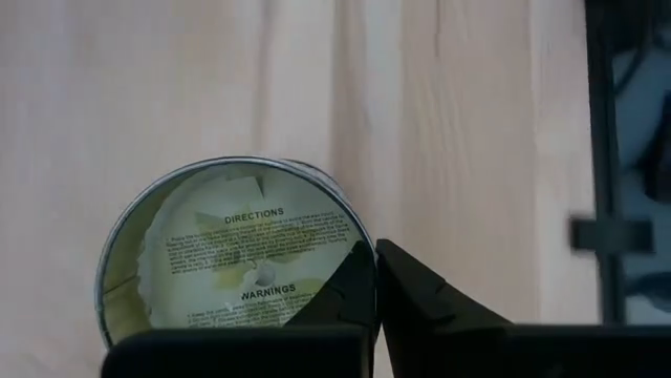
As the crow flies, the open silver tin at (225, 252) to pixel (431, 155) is 6.0 inches.
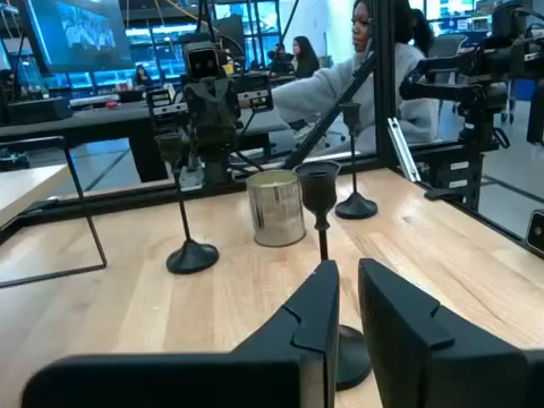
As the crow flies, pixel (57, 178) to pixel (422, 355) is 18.2 inches.
